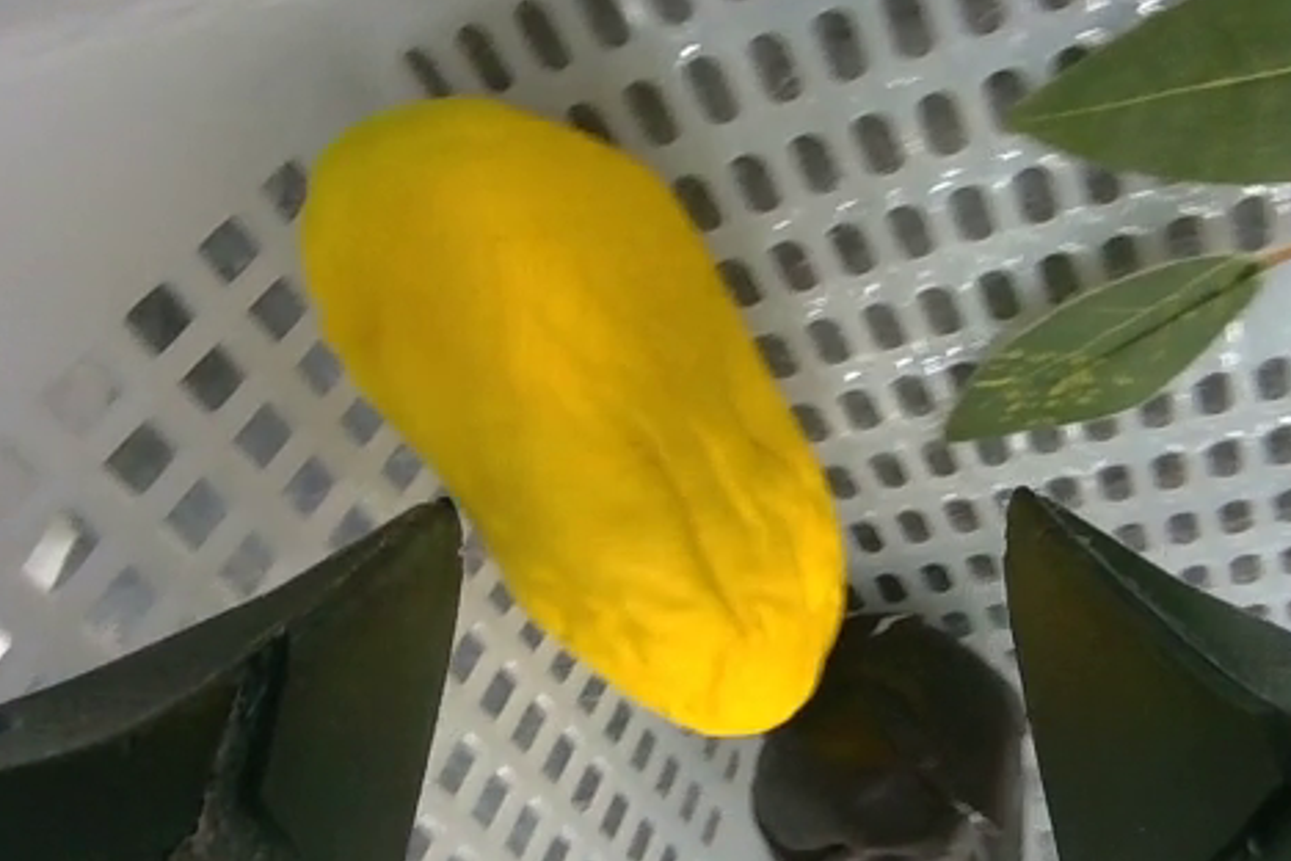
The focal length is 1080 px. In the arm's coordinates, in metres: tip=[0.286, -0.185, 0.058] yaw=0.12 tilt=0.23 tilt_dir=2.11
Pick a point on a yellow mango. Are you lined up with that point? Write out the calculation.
Yellow mango: at (575, 415)
Where the gripper would land: (734, 496)
Offset right in the image ≈ -0.018 m
Offset up in the image ≈ 0.022 m
Image right, in the arm's axes = (cos(yaw), sin(yaw)) = (cos(0.12), sin(0.12)) = (0.993, 0.120)
Image up, in the arm's axes = (-sin(yaw), cos(yaw)) = (-0.120, 0.993)
Move = offset right × image right + offset up × image up = -0.018 × (0.993, 0.120) + 0.022 × (-0.120, 0.993) = (-0.021, 0.020) m
Target = tip + move = (0.286, -0.185) + (-0.021, 0.020) = (0.265, -0.165) m
Distance to move = √((-0.021)² + 0.020²) = 0.029 m
Lined up (within 0.02 m)? 0.029 ≥ 0.02, so no
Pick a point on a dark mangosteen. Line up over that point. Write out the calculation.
Dark mangosteen: at (897, 787)
Where the gripper would land: (734, 496)
Offset right in the image ≈ 0.029 m
Offset up in the image ≈ -0.064 m
Image right, in the arm's axes = (cos(yaw), sin(yaw)) = (cos(0.12), sin(0.12)) = (0.993, 0.120)
Image up, in the arm's axes = (-sin(yaw), cos(yaw)) = (-0.120, 0.993)
Move = offset right × image right + offset up × image up = 0.029 × (0.993, 0.120) + (-0.064) × (-0.120, 0.993) = (0.036, -0.060) m
Target = tip + move = (0.286, -0.185) + (0.036, -0.060) = (0.322, -0.245) m
Distance to move = √(0.036² + (-0.060)²) = 0.070 m
Lined up to begin with (within 0.02 m)? 0.070 ≥ 0.02, so no
